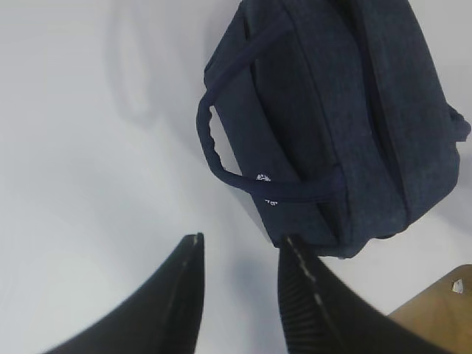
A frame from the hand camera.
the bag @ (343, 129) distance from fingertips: 122 millimetres
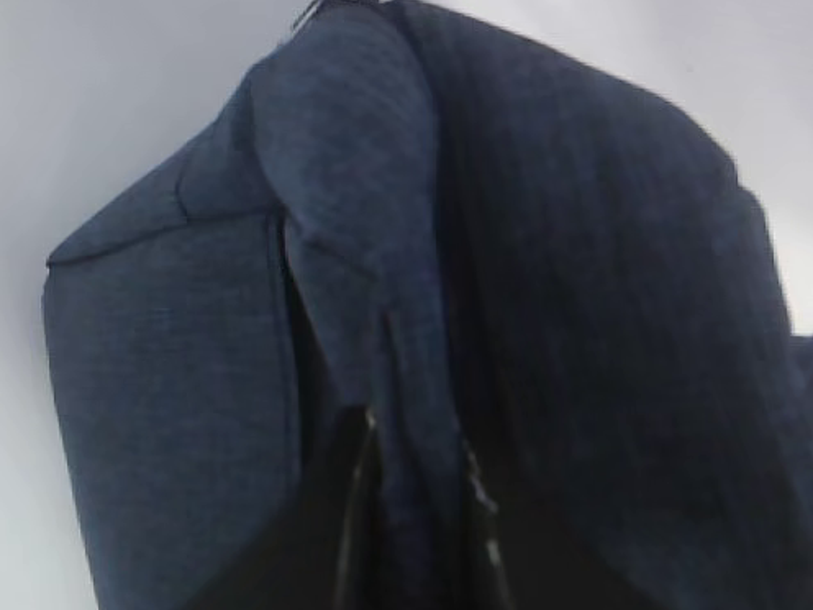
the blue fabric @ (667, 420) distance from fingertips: 37 millimetres
